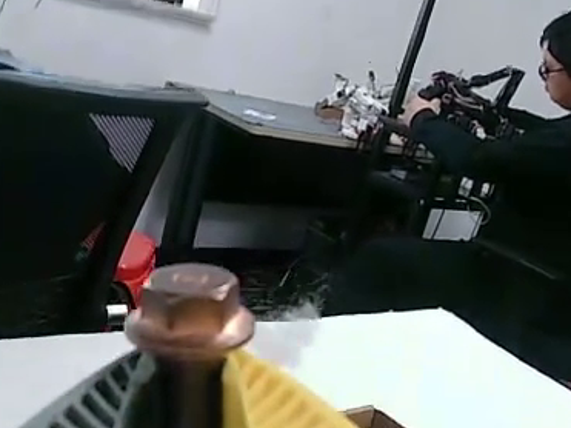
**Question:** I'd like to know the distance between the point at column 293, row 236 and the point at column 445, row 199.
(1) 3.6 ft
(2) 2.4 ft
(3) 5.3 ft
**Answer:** 2

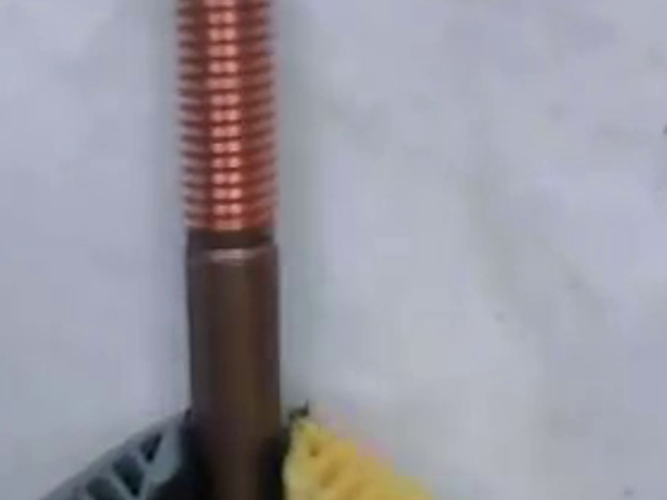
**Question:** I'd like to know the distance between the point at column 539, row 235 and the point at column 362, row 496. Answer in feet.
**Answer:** 0.1 ft

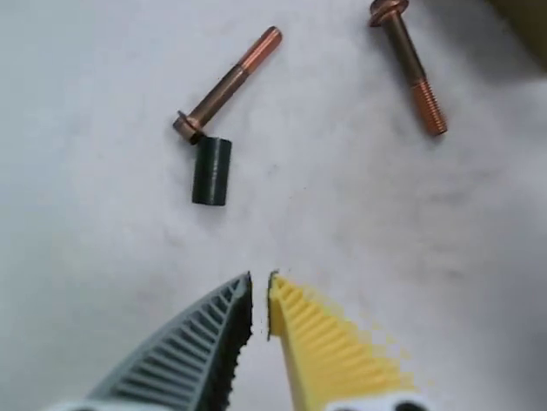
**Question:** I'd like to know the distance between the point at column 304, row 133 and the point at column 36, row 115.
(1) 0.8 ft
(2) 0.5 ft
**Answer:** 2

